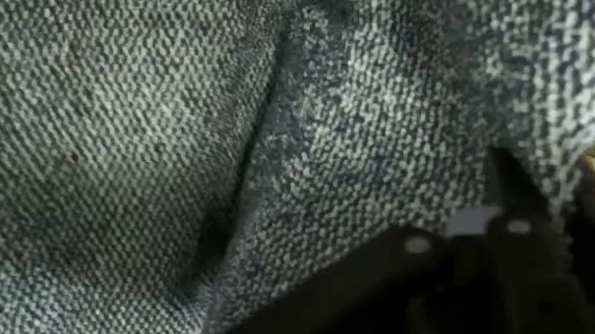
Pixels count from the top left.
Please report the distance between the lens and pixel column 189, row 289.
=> 33.5 centimeters
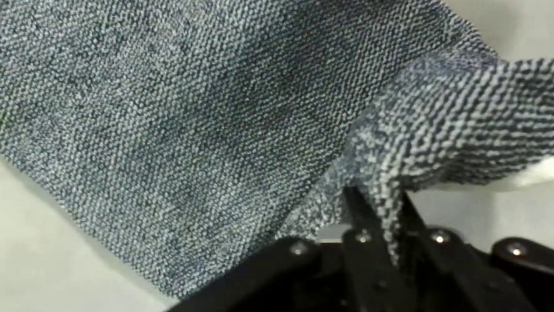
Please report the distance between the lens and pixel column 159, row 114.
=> 27.7 centimeters
